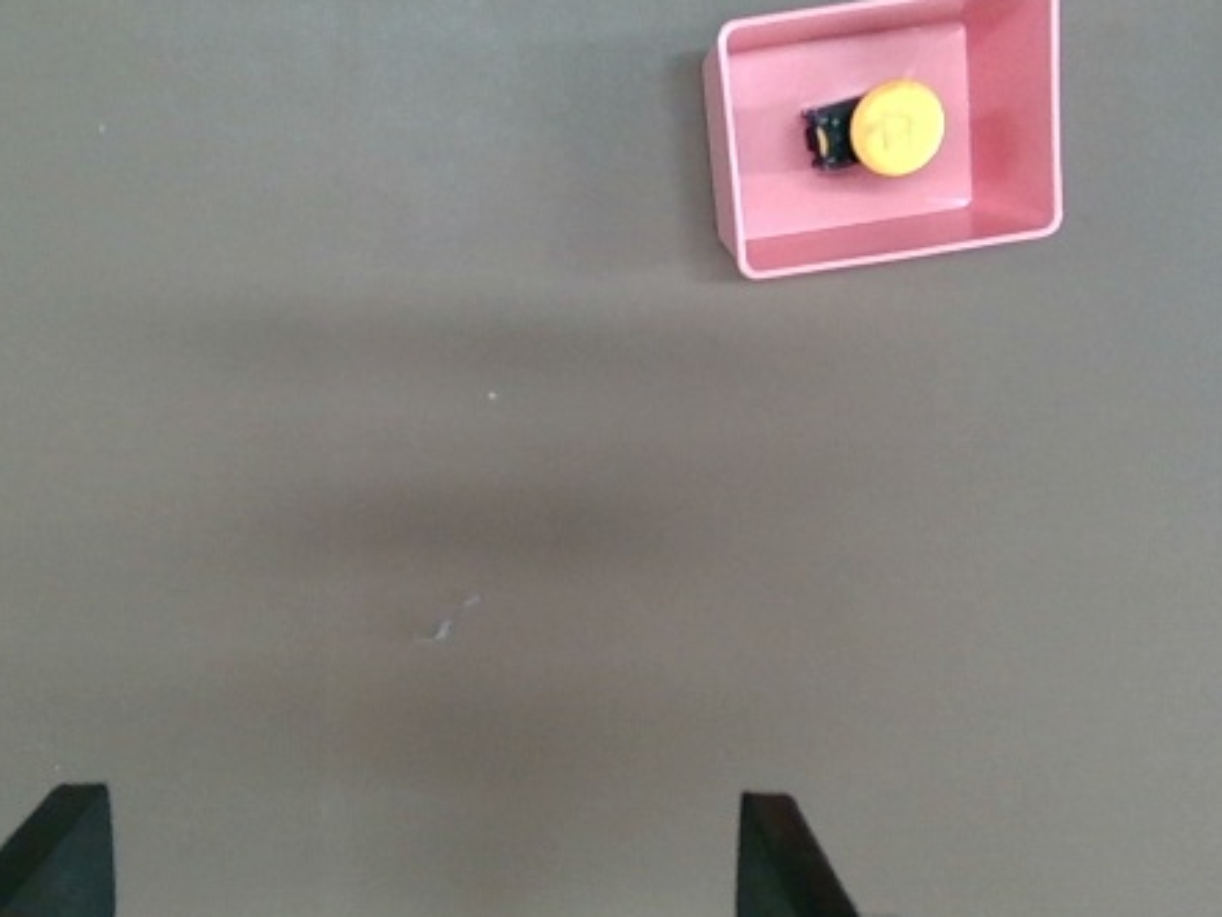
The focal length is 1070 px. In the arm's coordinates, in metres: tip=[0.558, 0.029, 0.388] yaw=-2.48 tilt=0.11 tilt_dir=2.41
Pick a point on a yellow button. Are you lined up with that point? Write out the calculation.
Yellow button: at (898, 122)
Spot straight below the gripper: (460, 376)
Error right in the picture ~ 0.187 m
Error up in the picture ~ 0.119 m
Picture right, in the arm's axes = (cos(yaw), sin(yaw)) = (cos(-2.48), sin(-2.48)) = (-0.789, -0.614)
Picture up, in the arm's axes = (-sin(yaw), cos(yaw)) = (0.614, -0.789)
Move = error right * picture right + error up * picture up = 0.187 * (-0.789, -0.614) + 0.119 * (0.614, -0.789) = (-0.074, -0.209) m
Target = tip + move = (0.558, 0.029) + (-0.074, -0.209) = (0.484, -0.180) m
Length of the move = sqrt((-0.074)**2 + (-0.209)**2) = 0.222 m
Lined up (within 0.02 m)? 0.222 >= 0.02, so no
